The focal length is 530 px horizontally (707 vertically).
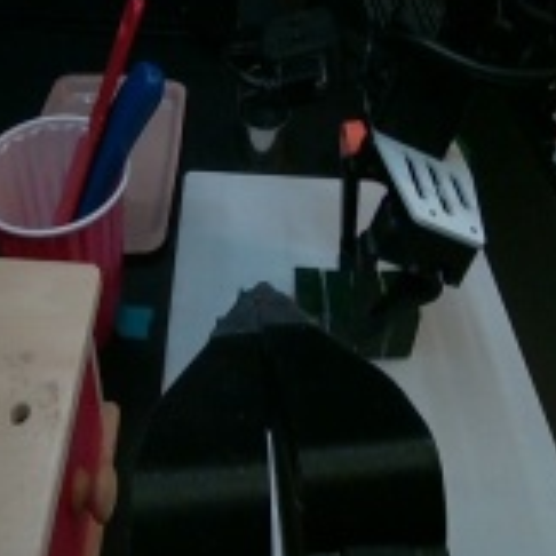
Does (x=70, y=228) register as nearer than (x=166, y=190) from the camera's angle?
Yes

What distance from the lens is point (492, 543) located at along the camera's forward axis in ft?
1.07

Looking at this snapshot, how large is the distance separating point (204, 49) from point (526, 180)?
1.344 feet

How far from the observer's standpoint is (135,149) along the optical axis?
542 mm

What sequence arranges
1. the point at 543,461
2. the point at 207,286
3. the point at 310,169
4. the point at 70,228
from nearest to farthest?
the point at 70,228, the point at 543,461, the point at 207,286, the point at 310,169

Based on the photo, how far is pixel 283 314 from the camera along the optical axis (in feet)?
0.40

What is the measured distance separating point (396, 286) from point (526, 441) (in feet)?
0.39

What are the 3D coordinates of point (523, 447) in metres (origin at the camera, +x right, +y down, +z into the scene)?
(0.163, 0.084, 0.368)

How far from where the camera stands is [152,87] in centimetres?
30.7

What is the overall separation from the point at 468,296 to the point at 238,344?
1.232 feet

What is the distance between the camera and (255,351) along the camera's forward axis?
11.3cm

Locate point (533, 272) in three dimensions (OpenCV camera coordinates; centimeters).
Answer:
(22.1, -0.4, 47.1)

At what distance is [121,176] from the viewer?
1.103 feet

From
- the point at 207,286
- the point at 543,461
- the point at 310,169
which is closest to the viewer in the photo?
the point at 543,461

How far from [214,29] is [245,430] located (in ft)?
2.17

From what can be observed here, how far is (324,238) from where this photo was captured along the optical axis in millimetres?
480

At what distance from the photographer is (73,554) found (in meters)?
0.26

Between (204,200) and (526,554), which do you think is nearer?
(526,554)

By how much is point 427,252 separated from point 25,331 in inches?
8.90

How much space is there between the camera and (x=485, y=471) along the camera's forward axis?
356 millimetres

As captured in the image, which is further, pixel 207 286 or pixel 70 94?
pixel 70 94

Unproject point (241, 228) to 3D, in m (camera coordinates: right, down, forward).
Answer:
(-0.033, -0.034, 0.481)

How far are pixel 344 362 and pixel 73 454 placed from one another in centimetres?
19.3
